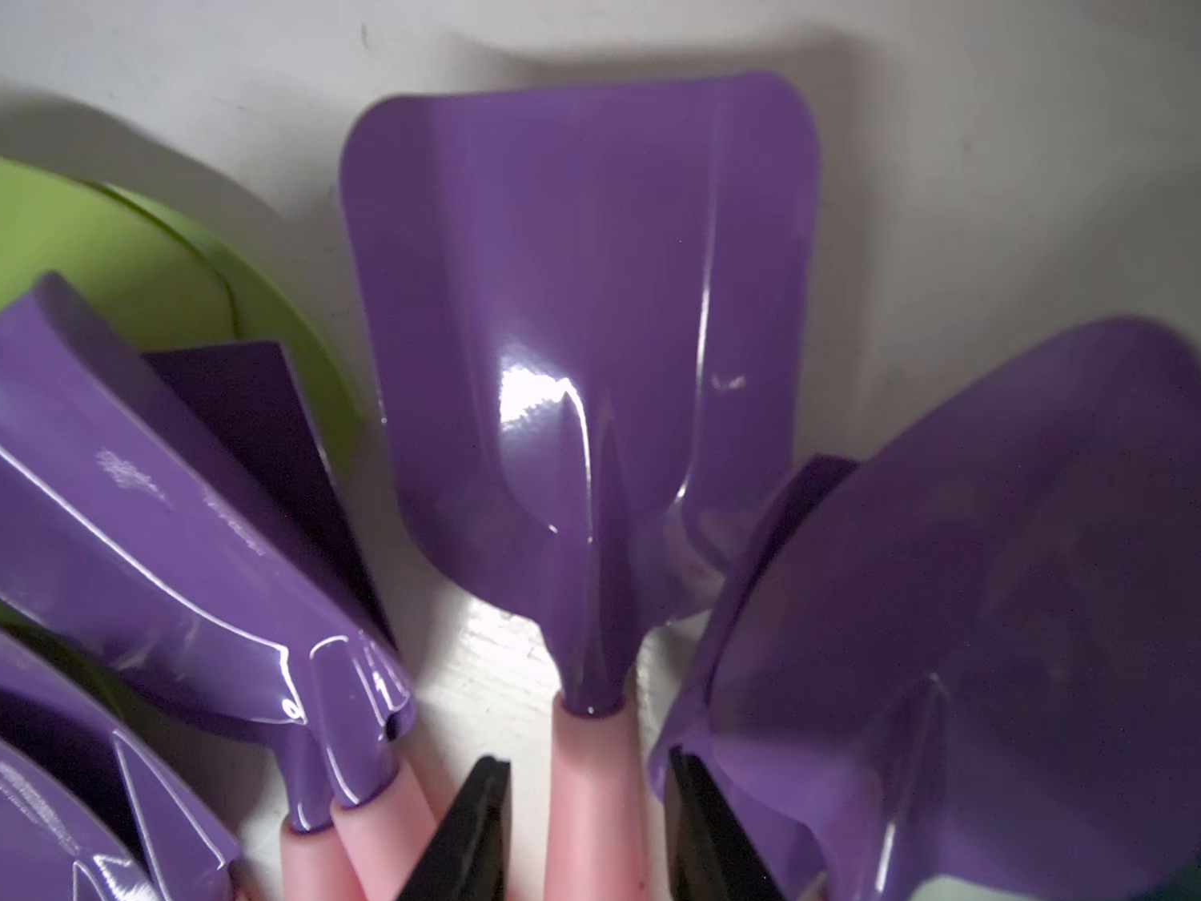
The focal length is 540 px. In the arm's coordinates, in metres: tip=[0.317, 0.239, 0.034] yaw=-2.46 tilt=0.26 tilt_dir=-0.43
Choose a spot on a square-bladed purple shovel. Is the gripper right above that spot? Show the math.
Square-bladed purple shovel: at (584, 374)
Going straight down, the gripper lands at: (583, 783)
Error right in the picture ≈ -0.001 m
Error up in the picture ≈ 0.067 m
Picture right, in the arm's axes = (cos(yaw), sin(yaw)) = (cos(-2.46), sin(-2.46)) = (-0.777, -0.630)
Picture up, in the arm's axes = (-sin(yaw), cos(yaw)) = (0.630, -0.777)
Move = error right × picture right + error up × picture up = -0.001 × (-0.777, -0.630) + 0.067 × (0.630, -0.777) = (0.043, -0.051) m
Goal = tip + move = (0.317, 0.239) + (0.043, -0.051) = (0.360, 0.188) m
Distance to move = √(0.043² + (-0.051)²) = 0.067 m
Lined up (within 0.02 m)? 0.067 ≥ 0.02, so no
